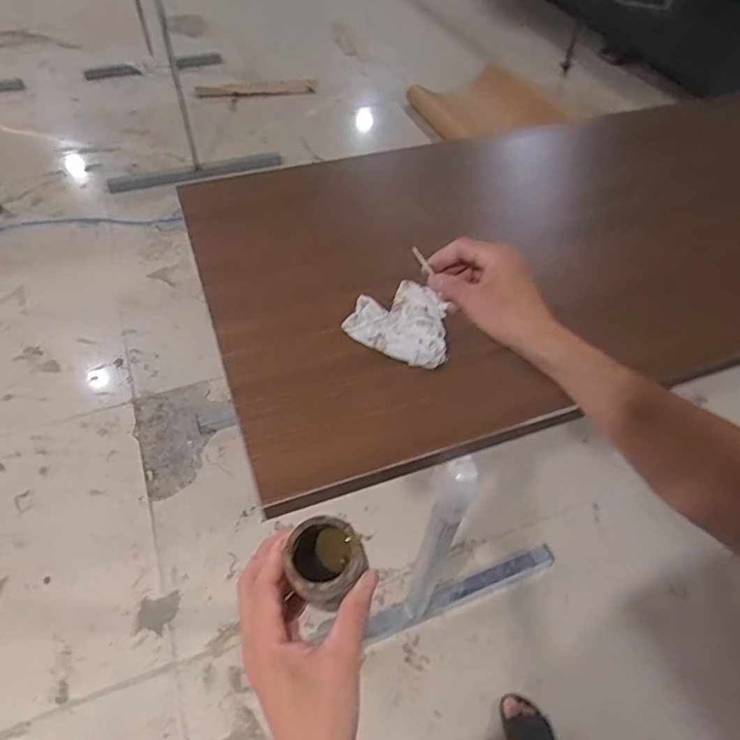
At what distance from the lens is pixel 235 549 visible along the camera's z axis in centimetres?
151.0

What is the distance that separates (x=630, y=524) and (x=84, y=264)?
7.050 feet

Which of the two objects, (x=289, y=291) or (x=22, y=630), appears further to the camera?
(x=22, y=630)

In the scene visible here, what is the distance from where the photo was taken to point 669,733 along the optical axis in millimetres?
1238

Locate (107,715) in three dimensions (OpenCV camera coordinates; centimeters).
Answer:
(-60.6, 79.8, 125.6)

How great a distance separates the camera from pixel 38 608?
1.380 meters

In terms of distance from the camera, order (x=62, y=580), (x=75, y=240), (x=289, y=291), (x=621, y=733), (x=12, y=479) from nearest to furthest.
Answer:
(x=289, y=291)
(x=621, y=733)
(x=62, y=580)
(x=12, y=479)
(x=75, y=240)

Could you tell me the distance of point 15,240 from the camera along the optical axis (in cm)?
217.9

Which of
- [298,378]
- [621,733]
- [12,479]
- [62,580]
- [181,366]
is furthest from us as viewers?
[181,366]

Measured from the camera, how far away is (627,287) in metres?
1.064

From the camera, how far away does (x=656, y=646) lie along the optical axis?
1.387 metres

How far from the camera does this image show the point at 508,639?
141.0 cm

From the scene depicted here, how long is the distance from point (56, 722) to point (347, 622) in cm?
128.6

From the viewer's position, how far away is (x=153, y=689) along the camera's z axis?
129.3 centimetres

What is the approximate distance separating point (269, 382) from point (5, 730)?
44.12 inches

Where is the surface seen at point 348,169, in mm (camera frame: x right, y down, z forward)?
(-49, -462, 1252)

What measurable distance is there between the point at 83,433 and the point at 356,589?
159.4 centimetres

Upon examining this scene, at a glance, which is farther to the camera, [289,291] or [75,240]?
[75,240]

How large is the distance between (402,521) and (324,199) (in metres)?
0.910

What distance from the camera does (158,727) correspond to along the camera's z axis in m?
1.247

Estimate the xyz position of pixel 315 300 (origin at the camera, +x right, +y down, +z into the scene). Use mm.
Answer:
(-90, -114, 893)

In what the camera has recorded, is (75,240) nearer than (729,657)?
No

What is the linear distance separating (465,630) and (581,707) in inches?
12.22
